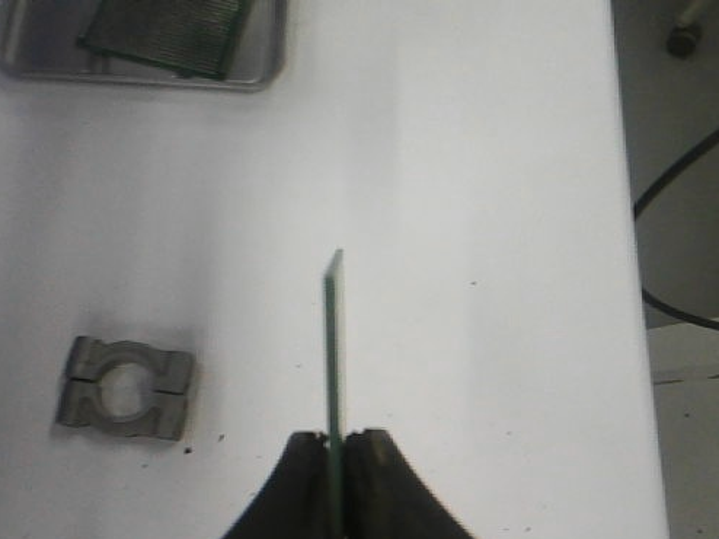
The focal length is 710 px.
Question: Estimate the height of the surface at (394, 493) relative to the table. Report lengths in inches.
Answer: approximately 8.9 inches

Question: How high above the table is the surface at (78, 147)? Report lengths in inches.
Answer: approximately 0.0 inches

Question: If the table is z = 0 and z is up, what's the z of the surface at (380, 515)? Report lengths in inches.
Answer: approximately 9.1 inches

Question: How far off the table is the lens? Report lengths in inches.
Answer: approximately 12.5 inches

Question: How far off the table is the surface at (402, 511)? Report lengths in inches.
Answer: approximately 9.1 inches

